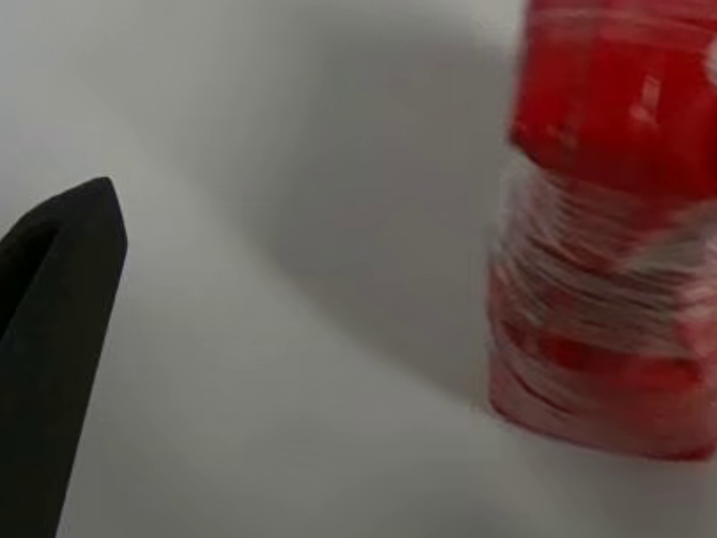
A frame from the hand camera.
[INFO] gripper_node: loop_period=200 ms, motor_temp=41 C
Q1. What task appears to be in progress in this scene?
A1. Possibly reaching for an object

Q2. Next, the distance between the point at column 666, row 126 and pixel column 254, row 232.
A2. 0.111 m

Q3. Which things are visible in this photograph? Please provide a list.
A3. Red wrapped object, dark gripper finger, pale surface

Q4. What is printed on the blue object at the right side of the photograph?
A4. The object at the right is red rather than blue, and no legible print can be seen on it.

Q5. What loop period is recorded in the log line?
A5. The recorded loop period is 200 ms.

